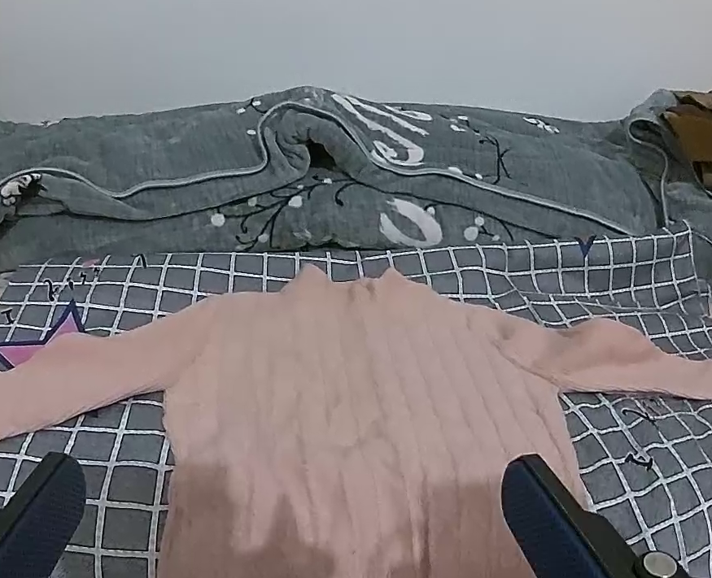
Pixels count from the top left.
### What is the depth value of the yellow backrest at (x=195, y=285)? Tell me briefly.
This image doesn't seem to have a yellow backrest in it.

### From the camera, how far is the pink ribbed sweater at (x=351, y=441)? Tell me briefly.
Maybe 39.1 centimetres.

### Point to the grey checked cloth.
(x=107, y=466)

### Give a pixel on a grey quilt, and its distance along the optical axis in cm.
(x=220, y=189), 66.6 centimetres

